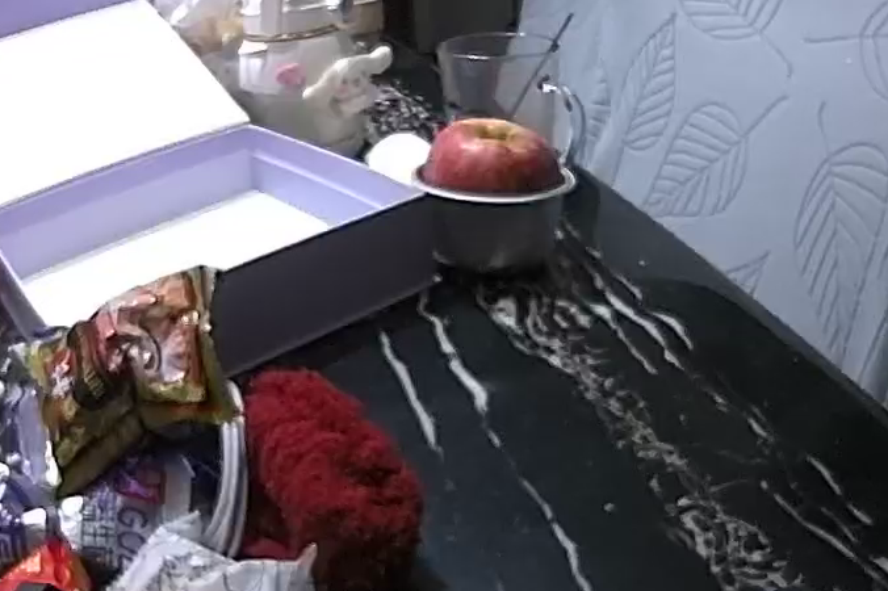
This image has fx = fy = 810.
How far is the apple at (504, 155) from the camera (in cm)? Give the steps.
Actual size ~ 7.2 cm
Edges: (430, 153), (558, 158)
Size in pixels = sqrt((558 - 430)**2 + (158 - 153)**2) = 128 px
Distance from the camera = focal length * actual size / size in pixels = 810 * 7.2 / 128 = 45.6 cm
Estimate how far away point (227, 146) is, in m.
0.589
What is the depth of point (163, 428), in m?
0.291
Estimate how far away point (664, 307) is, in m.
0.436
